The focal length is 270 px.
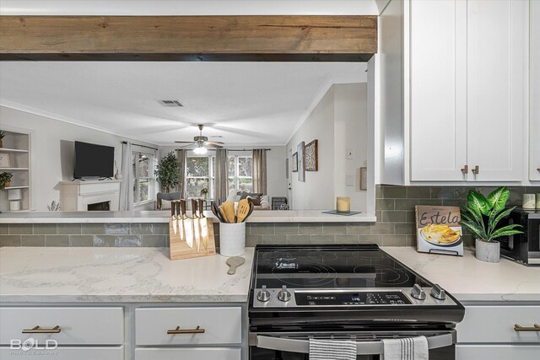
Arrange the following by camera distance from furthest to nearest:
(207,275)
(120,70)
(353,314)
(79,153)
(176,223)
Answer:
(79,153) → (120,70) → (176,223) → (207,275) → (353,314)

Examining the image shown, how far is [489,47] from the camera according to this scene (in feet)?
4.22

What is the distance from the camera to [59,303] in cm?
101

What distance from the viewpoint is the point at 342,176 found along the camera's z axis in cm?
275

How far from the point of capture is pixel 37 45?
1.53 meters

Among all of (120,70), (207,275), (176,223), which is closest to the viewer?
(207,275)

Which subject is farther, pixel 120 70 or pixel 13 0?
pixel 120 70

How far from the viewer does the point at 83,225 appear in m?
1.58

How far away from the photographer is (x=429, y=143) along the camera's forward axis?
1.31 metres

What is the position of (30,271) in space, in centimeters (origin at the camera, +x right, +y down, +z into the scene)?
(-106, 41, 121)

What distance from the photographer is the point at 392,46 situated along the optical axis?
142cm

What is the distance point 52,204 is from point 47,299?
4454 millimetres

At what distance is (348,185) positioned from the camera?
2740 millimetres

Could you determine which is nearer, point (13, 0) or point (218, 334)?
point (218, 334)

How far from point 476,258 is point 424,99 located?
2.82ft

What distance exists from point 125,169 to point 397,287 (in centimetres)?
707

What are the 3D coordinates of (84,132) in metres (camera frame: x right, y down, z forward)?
(-3.62, -0.92, 5.36)

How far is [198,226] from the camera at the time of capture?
1.44 metres

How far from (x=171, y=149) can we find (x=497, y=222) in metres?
8.42

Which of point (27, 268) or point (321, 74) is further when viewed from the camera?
point (321, 74)

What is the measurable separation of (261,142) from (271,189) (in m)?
1.45

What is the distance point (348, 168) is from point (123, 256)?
2.10 m

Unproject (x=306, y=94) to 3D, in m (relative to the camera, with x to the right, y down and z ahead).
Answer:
(0.46, -1.07, 3.43)
